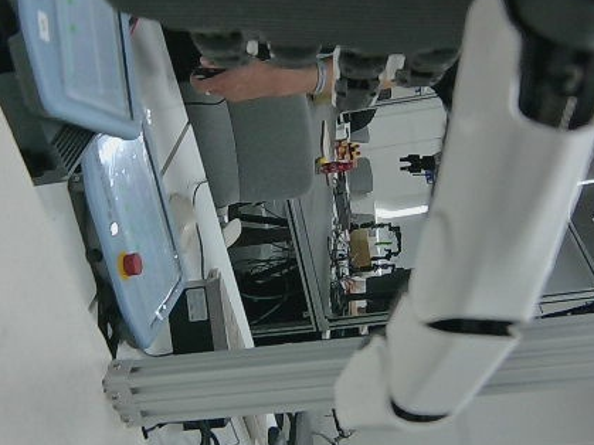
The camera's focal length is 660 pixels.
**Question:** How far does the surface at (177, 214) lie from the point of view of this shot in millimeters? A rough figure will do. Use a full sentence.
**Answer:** Along the camera's viewing axis, the surface at (177, 214) is 1053 mm out.

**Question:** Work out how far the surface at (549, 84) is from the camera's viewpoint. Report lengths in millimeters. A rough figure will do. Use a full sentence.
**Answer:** The range from the camera to the surface at (549, 84) is 107 mm.

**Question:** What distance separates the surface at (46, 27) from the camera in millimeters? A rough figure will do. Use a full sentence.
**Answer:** From the lens, the surface at (46, 27) is about 564 mm away.

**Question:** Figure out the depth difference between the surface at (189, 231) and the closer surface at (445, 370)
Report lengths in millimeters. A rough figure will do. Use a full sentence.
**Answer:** The depth of the surface at (189, 231) exceeds that of the surface at (445, 370) by 851 mm.

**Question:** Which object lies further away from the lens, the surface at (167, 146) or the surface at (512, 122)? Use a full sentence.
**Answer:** Of the surface at (167, 146) and the surface at (512, 122), the more distant from the viewpoint is the surface at (167, 146).

